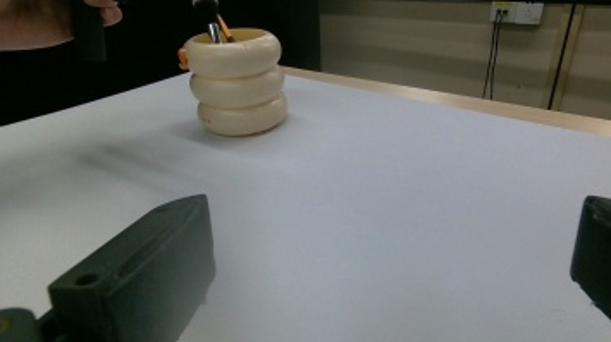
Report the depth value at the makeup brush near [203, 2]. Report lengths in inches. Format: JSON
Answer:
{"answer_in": 15.4}
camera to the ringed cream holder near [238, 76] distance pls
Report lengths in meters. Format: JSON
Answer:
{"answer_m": 0.374}
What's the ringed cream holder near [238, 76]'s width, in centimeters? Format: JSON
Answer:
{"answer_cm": 9.7}
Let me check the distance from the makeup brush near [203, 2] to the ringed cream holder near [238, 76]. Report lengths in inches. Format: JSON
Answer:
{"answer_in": 3.8}
